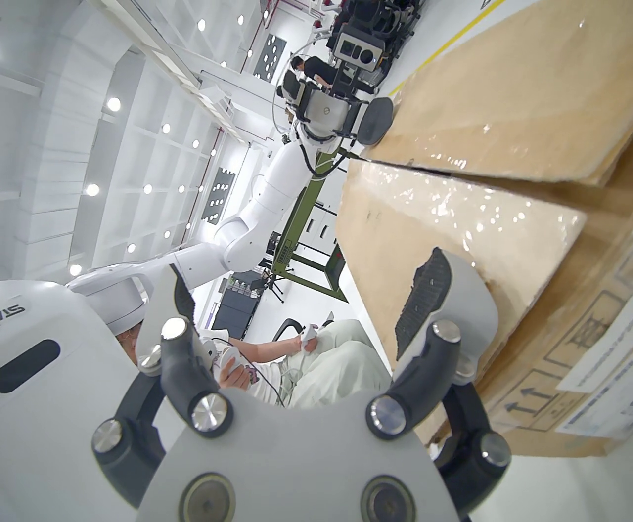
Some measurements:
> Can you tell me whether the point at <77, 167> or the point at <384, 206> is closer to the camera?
The point at <384, 206>.
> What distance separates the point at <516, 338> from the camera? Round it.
Around 9 centimeters.
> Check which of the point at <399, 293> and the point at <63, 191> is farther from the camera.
The point at <63, 191>.
